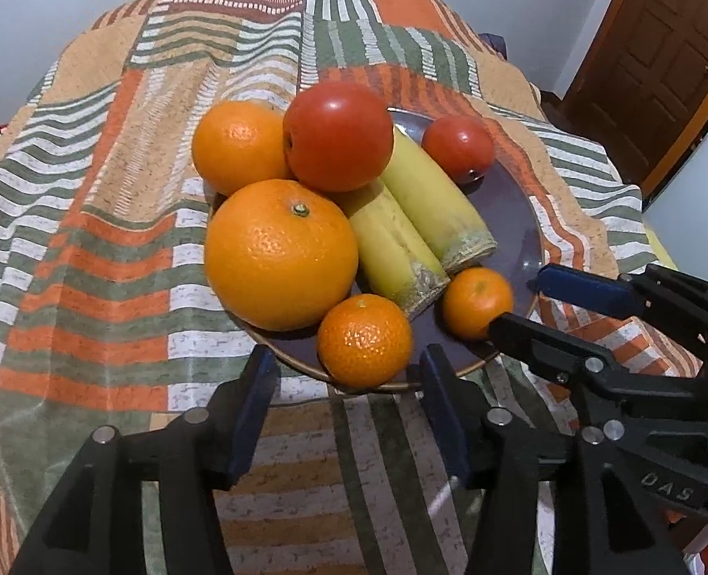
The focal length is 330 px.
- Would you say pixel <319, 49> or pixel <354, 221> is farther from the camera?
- pixel <319, 49>
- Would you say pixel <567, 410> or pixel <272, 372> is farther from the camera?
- pixel <567, 410>
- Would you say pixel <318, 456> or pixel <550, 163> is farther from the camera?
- pixel <550, 163>
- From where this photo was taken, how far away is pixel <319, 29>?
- 29.9 cm
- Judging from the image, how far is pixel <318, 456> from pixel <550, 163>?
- 29.0 cm
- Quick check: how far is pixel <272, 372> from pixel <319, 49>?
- 32.9 cm
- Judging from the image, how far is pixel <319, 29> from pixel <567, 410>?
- 42.4 cm
